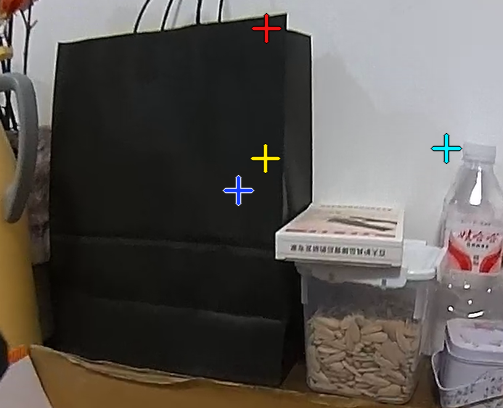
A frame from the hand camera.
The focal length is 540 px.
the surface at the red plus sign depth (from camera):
0.436 metres.
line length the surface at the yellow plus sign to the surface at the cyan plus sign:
0.195 metres.
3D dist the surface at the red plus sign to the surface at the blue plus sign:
0.141 metres.
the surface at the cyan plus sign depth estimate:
0.520 metres.
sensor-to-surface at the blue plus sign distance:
0.464 metres.
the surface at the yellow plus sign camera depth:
0.452 metres.
